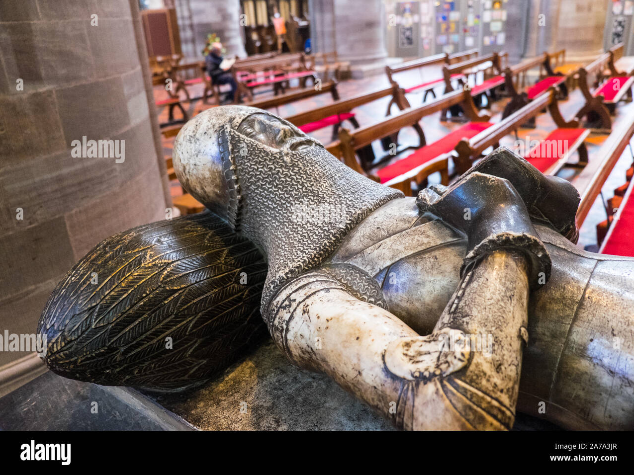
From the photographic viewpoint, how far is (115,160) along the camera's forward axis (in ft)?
9.71

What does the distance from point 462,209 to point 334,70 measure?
1208 centimetres

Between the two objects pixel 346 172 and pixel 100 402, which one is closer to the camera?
pixel 346 172

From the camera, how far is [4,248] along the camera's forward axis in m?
2.46

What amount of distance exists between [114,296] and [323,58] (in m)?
12.7

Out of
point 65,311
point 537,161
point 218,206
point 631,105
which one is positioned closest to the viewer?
point 65,311

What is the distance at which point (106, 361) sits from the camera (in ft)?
5.39

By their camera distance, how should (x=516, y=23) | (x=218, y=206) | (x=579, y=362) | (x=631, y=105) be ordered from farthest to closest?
(x=516, y=23)
(x=631, y=105)
(x=218, y=206)
(x=579, y=362)

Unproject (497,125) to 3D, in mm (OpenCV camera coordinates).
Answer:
(1561, -968, 4346)

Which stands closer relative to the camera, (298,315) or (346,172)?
(298,315)

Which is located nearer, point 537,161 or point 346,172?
point 346,172

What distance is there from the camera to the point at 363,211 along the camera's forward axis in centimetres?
167

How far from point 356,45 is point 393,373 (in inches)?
512

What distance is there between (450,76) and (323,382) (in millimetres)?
7582

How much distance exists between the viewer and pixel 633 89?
9.83 meters

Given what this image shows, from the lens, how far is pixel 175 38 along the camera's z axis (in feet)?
49.4

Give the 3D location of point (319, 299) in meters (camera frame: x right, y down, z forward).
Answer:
(0.01, 0.17, 1.41)

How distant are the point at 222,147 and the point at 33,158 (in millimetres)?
1280

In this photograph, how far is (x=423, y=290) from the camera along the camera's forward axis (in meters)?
1.45

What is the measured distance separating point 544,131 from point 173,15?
38.9ft

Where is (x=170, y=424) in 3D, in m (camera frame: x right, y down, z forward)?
(-0.54, 0.69, 1.84)

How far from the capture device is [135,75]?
323cm

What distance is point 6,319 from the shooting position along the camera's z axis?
2564mm
